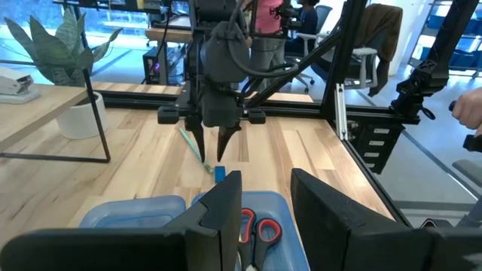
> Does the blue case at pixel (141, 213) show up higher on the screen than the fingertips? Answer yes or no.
no
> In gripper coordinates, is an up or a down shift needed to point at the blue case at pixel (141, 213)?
down
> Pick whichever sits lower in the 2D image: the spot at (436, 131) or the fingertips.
the fingertips
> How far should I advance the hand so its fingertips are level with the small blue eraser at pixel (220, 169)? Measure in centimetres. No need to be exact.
about 31 centimetres
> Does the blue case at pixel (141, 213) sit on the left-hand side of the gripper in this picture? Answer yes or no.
yes
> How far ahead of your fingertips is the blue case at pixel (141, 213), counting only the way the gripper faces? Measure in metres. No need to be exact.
about 0.20 metres
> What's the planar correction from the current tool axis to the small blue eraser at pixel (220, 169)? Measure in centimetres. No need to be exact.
left: 5 centimetres, down: 16 centimetres
